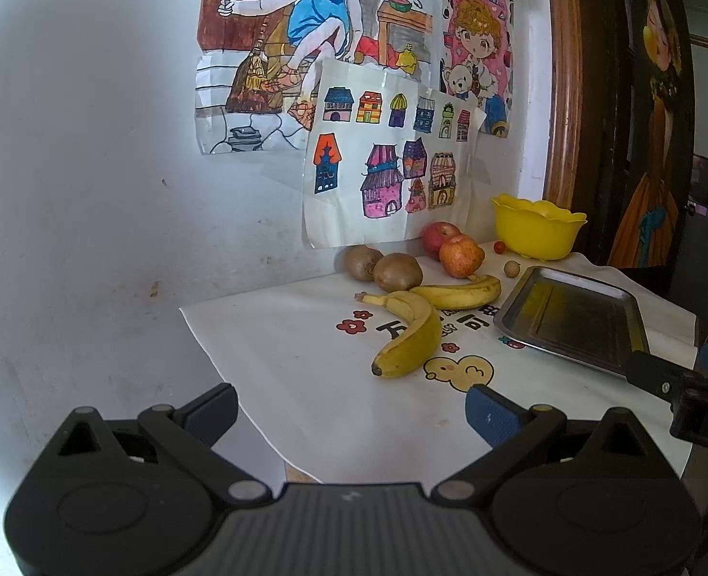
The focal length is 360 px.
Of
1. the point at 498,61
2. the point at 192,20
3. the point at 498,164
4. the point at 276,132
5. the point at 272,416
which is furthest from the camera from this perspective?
the point at 498,164

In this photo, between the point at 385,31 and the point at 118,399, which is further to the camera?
the point at 385,31

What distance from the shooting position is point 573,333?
37.9 centimetres

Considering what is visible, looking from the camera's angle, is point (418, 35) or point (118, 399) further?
point (418, 35)

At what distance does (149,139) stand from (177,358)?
0.858 feet

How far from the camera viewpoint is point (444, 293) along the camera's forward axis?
0.408 metres

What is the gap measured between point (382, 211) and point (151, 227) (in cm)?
32.4

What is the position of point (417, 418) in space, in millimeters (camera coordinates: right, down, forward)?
(48, 98, 252)

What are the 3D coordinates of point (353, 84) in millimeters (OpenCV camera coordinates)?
(-1, -268, 414)

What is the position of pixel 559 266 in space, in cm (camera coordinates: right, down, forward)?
(39.8, -4.4, 60.5)

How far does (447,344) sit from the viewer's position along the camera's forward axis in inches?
13.82

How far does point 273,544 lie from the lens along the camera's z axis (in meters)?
0.043

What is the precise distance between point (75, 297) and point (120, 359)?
0.095 metres

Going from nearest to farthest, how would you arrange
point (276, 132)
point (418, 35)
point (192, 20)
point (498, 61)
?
point (192, 20) → point (276, 132) → point (418, 35) → point (498, 61)

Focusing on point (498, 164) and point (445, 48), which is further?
point (498, 164)

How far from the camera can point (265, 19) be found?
31.6 centimetres

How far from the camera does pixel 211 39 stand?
0.289 meters

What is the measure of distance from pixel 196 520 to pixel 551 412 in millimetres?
91

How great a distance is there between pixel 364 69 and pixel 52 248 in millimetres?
432

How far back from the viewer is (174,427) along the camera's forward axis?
0.077m

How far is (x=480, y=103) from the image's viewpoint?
0.588 metres

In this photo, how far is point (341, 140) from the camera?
1.451 feet

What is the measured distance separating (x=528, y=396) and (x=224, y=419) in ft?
0.856
